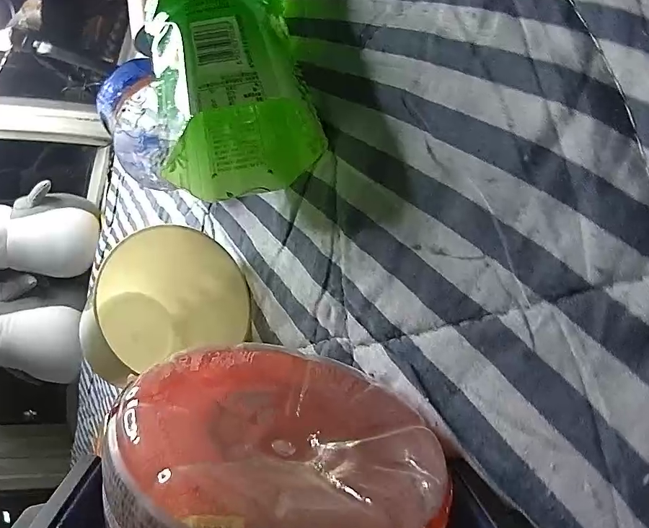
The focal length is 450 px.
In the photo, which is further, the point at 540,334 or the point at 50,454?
the point at 50,454

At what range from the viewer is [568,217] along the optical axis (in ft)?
0.299

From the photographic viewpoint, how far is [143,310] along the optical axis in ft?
0.588

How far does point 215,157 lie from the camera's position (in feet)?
0.496

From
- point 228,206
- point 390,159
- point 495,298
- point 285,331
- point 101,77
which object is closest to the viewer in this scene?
point 495,298

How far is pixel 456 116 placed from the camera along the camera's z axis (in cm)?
11.9

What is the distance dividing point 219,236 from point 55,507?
18.2cm

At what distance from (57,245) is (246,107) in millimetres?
544

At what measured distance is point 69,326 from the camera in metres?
0.594

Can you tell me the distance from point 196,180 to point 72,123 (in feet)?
1.751

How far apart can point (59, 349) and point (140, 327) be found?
538 millimetres

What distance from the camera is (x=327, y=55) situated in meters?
0.170

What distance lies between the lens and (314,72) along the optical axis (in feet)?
0.581

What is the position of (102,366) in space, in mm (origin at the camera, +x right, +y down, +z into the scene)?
(-117, 52, 209)

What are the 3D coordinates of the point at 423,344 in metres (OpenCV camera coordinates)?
(0.028, 0.022, 0.122)

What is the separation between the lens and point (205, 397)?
0.309ft

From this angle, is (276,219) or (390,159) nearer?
(390,159)

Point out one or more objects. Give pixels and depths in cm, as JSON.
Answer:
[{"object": "orange noodle cup", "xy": [270, 524], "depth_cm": 6.5}]
